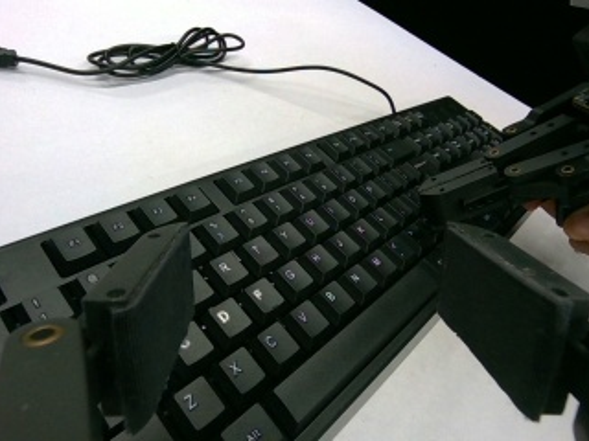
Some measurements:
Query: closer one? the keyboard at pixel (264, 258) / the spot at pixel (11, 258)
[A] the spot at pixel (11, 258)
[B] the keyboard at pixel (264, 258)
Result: A
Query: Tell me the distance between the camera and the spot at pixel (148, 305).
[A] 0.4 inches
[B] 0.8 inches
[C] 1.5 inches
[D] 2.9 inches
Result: D
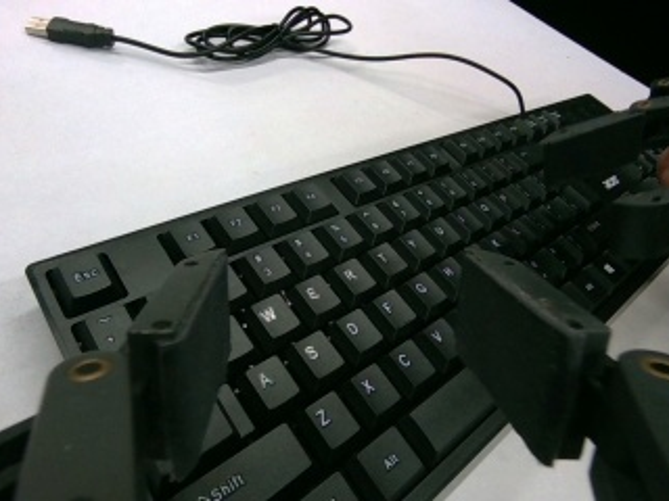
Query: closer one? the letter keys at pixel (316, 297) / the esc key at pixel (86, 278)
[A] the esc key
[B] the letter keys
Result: A
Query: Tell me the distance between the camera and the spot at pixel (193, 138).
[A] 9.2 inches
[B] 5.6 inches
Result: A
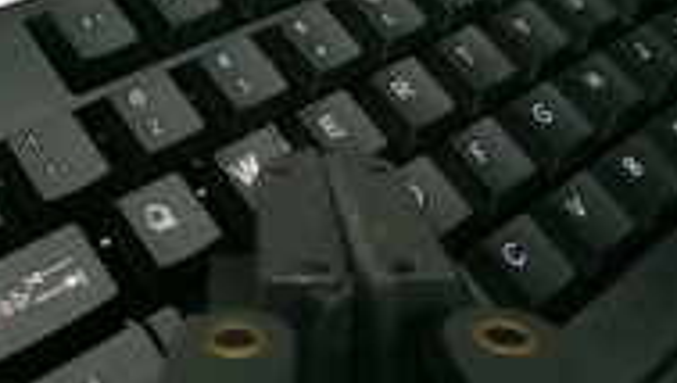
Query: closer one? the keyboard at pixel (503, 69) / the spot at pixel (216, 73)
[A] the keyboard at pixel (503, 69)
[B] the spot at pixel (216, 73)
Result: B
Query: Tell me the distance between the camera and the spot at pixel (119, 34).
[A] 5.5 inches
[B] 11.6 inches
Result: A
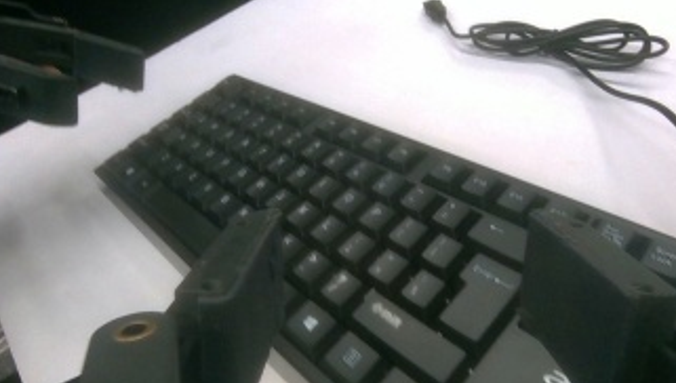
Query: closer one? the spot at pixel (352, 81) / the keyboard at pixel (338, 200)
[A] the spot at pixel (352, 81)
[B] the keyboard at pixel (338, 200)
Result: B
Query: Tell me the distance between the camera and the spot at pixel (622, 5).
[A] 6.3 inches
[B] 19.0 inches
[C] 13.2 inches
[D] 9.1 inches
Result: C
